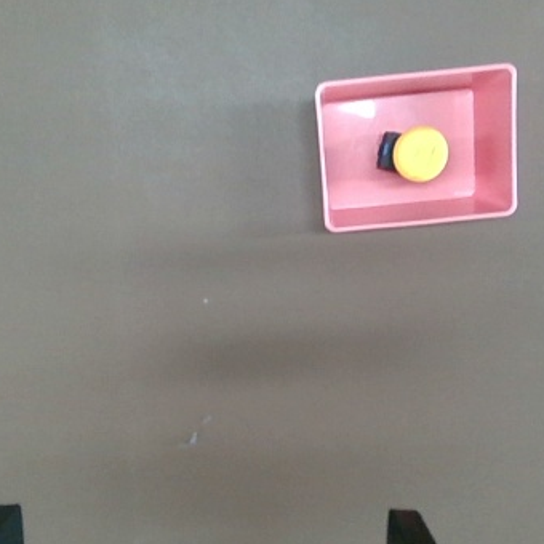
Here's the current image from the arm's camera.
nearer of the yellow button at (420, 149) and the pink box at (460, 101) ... the yellow button
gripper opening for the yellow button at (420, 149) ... 4 centimeters
